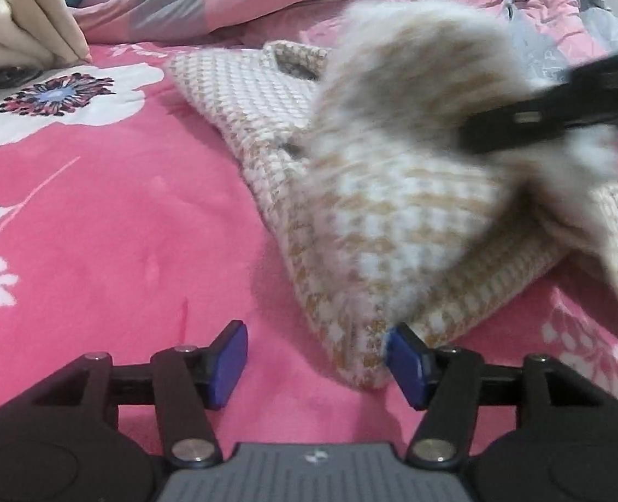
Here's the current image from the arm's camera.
[request] Camera distance of point (391,435), in m?
[reply] 0.141 m
[request] Given 0.1 m, is point (550,462) nearer the camera than that? Answer yes or no.
[reply] yes
[request] what depth is point (134,49) at
Use m.
[reply] 0.520 m
